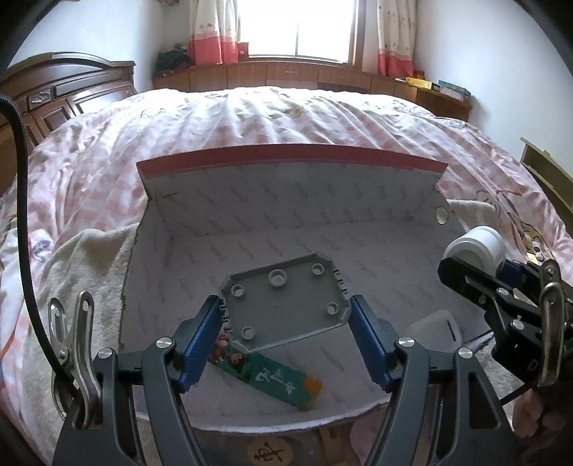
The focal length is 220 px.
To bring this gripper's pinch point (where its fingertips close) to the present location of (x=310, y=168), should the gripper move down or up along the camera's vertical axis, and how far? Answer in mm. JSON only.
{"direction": "up", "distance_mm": 91}

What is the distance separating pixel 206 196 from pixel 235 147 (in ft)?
0.165

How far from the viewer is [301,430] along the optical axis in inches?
3.03

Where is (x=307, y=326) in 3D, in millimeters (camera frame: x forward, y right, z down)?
(109, 11, 44)

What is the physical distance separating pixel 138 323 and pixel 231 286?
0.076 metres

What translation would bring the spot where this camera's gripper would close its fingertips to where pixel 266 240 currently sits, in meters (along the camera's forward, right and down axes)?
(0.074, -0.019, -0.036)

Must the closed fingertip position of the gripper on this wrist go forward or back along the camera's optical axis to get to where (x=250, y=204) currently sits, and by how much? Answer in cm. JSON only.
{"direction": "forward", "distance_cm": 5.5}

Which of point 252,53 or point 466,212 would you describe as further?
point 252,53

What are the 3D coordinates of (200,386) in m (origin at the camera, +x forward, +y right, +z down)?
(0.121, -0.061, 0.102)

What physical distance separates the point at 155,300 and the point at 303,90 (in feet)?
4.223

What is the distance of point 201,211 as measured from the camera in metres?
0.180

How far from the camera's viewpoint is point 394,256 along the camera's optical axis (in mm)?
202

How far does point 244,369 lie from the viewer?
125 millimetres

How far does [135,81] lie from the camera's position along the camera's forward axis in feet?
3.714

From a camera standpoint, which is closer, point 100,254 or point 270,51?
point 100,254

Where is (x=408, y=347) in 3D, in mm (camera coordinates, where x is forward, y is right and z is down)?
(69, 47, 41)

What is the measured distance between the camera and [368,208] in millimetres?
211

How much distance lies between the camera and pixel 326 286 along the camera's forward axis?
11.9 cm

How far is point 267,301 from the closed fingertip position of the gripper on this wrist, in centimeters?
1.9

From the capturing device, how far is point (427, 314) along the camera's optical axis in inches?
6.43

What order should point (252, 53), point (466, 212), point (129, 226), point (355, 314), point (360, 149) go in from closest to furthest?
point (355, 314) < point (360, 149) < point (129, 226) < point (466, 212) < point (252, 53)

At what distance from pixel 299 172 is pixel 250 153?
42 mm

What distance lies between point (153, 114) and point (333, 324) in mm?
758

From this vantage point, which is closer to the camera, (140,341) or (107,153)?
(140,341)

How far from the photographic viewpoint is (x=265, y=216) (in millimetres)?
200

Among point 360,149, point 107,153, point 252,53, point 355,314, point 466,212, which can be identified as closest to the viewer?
point 355,314

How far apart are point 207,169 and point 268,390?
15.9 cm
